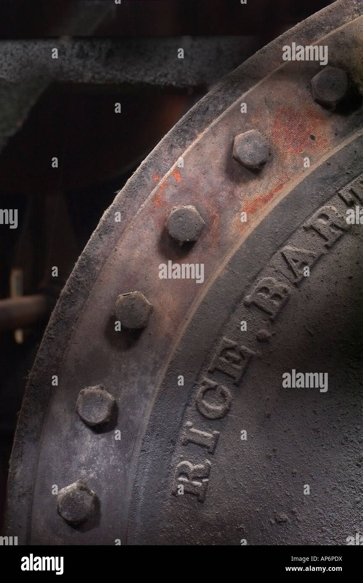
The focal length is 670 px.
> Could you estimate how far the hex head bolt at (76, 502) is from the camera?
539mm
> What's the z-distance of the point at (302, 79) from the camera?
543mm
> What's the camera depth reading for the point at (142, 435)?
541mm
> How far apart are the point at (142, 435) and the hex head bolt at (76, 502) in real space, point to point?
76mm
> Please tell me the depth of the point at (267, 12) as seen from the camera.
581mm
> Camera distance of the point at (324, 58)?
541mm
